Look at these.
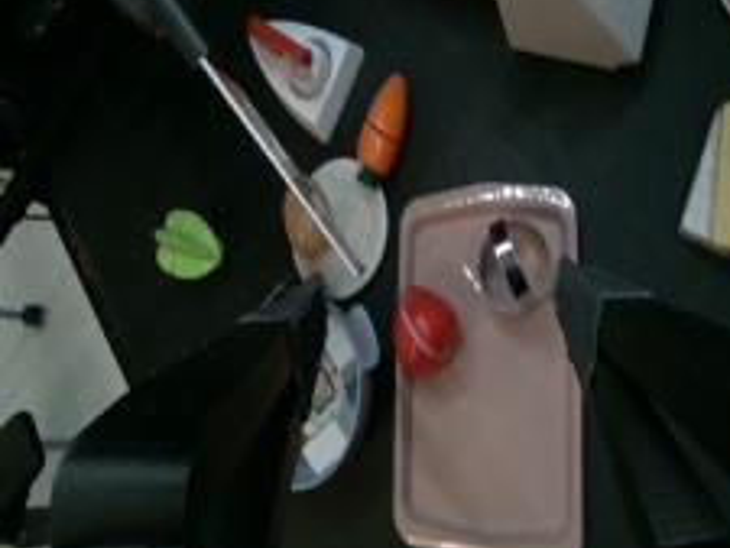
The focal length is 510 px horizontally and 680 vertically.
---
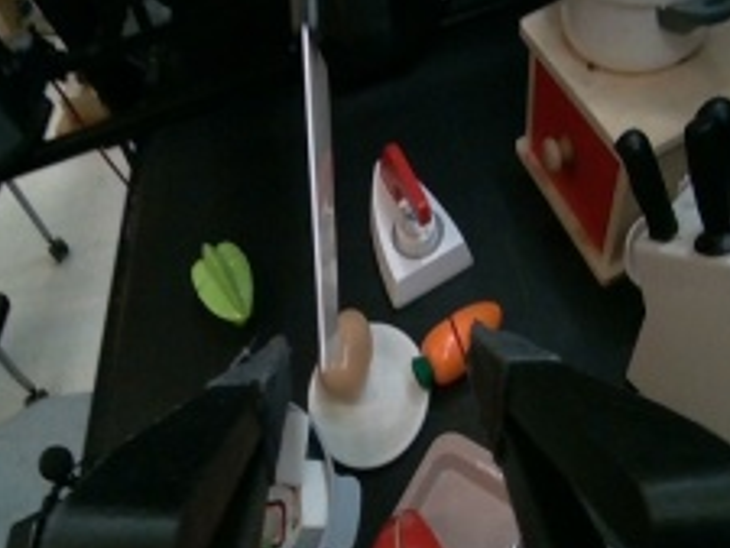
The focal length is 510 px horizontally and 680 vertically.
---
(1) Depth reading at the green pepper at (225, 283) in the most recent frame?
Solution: About 47.1 cm from the camera.
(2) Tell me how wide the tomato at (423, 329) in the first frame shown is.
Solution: Best guess: 5.1 cm.
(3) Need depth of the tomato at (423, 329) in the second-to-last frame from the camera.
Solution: Estimated at 39.2 cm.
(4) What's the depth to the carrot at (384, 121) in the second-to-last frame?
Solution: Depth: 44.8 cm.
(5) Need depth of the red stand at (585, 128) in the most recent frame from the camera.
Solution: The depth is 38.8 cm.
